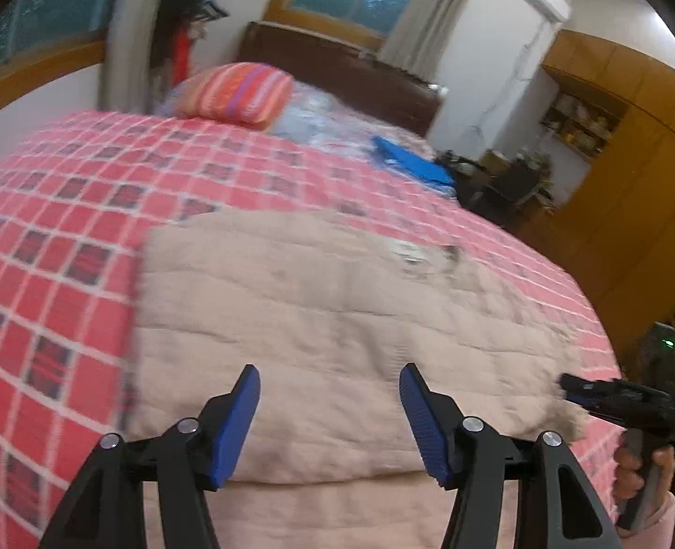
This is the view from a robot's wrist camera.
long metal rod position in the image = not in the image
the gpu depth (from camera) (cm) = no gpu in view
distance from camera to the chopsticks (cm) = not visible
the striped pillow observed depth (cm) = 95.2
